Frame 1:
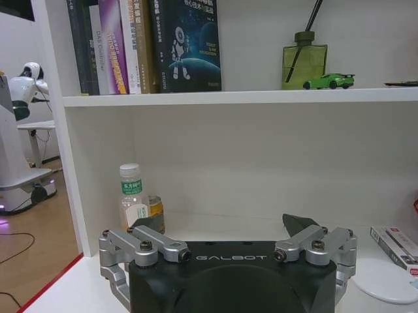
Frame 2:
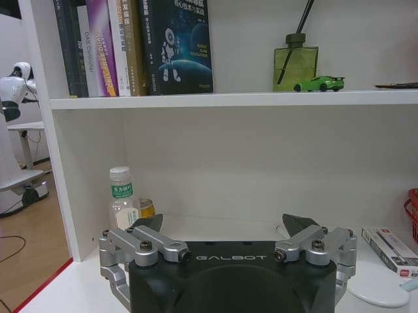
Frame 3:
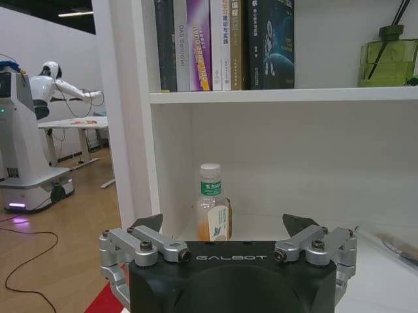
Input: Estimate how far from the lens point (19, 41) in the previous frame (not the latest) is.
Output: Judging by eye, point (19, 41) in the previous frame (not the latest) is 3.77 m from the camera.
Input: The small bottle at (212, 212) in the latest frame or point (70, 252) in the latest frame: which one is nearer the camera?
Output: Out of the small bottle at (212, 212) in the latest frame and point (70, 252) in the latest frame, closest to the camera is the small bottle at (212, 212) in the latest frame.
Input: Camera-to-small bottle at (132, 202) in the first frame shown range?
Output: From where the picture was taken, the small bottle at (132, 202) in the first frame shown is about 0.52 m away.
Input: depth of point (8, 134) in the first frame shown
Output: Along the camera's viewing axis, point (8, 134) in the first frame shown is 2.37 m out.
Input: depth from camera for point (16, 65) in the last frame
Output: The depth of point (16, 65) in the last frame is 2.26 m.
